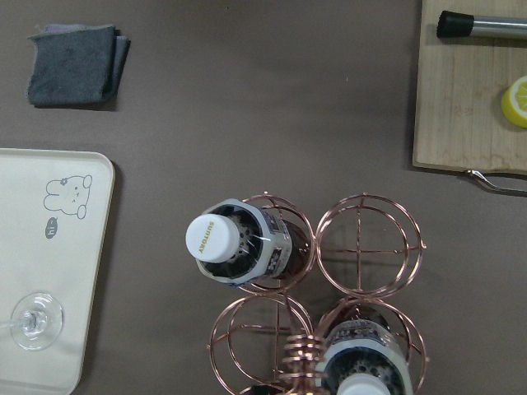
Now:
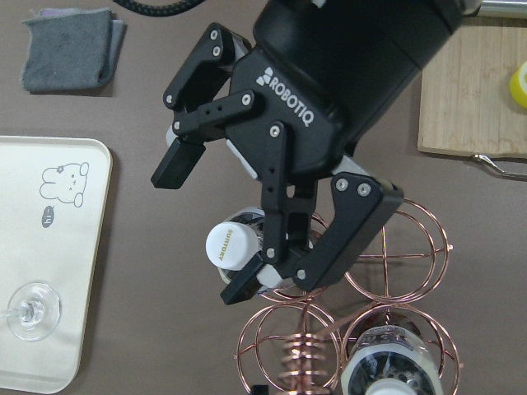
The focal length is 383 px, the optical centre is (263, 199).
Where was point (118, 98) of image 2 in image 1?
[122, 112]
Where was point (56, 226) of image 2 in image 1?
[59, 237]
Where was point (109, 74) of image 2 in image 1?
[113, 89]
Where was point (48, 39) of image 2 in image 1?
[53, 55]
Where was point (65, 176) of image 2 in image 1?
[68, 188]
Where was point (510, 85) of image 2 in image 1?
[501, 103]
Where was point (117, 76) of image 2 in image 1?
[120, 90]
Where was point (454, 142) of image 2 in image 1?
[448, 158]
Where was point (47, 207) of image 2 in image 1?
[50, 219]
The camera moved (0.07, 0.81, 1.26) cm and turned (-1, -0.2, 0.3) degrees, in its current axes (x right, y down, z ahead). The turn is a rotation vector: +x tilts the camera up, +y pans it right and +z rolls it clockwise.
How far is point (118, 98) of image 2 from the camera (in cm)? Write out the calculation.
Same point in image 1: (122, 112)
Lens distortion: small
Corrected for the turn = (122, 112) rotated by (1, 0.2, -0.3) degrees = (122, 106)
Parallax in y = 106 - 98 = 8 px, too small to triangulate
Estimated depth: about 51.6 cm
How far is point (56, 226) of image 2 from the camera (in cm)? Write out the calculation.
Same point in image 1: (59, 237)
Lens distortion: small
Corrected for the turn = (59, 237) rotated by (1, 0.2, -0.3) degrees = (61, 231)
Parallax in x = 61 - 56 = 5 px, too small to triangulate
Estimated depth: about 48.4 cm
